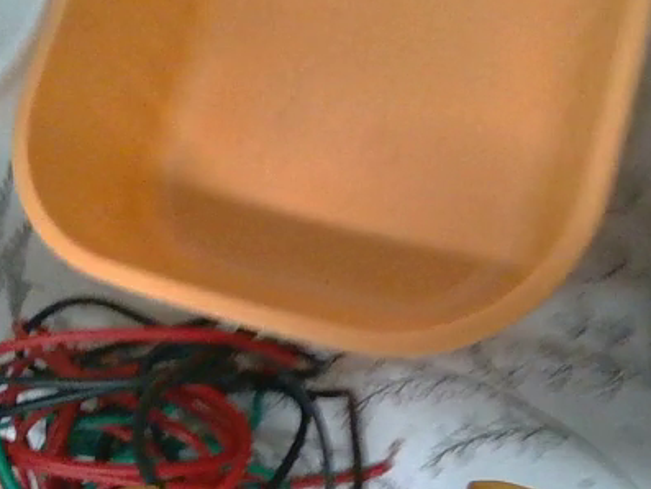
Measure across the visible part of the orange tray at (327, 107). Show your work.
Physical size ≈ 16.1 cm
Edge pixels: (20, 116), (628, 116)
Apparent size = 628 - 20 = 608 px
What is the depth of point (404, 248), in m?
0.212
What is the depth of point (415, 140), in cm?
21.9
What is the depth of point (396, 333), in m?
0.145
